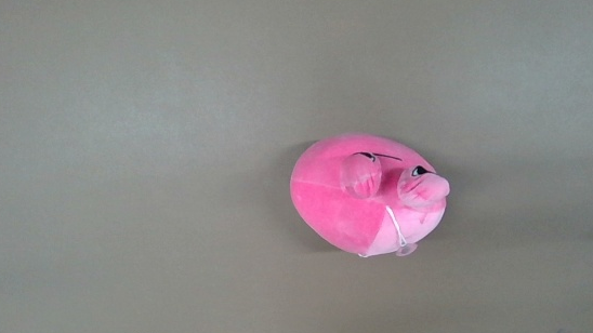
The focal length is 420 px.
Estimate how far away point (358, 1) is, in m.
0.558
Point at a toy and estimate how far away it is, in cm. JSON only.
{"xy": [365, 189], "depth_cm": 40.7}
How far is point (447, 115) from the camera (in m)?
0.583
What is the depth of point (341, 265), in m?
0.617
